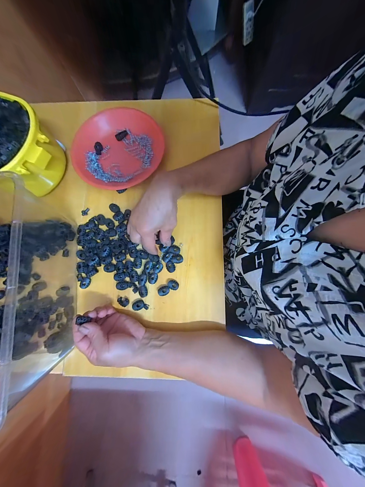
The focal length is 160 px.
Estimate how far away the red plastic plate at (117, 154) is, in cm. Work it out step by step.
Edge pixels: (70, 149), (164, 149)
True span ≈ 20.9 cm
Span in the image = 164 - 70 = 94 px
Depth = focal length × true span / span in the image = 160 × 20.9 / 94 = 35.6 cm
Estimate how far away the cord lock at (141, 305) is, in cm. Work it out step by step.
Edge pixels: (132, 305), (148, 305)
True span ≈ 3.2 cm
Span in the image = 148 - 132 = 16 px
Depth = focal length × true span / span in the image = 160 × 3.2 / 16 = 32.0 cm
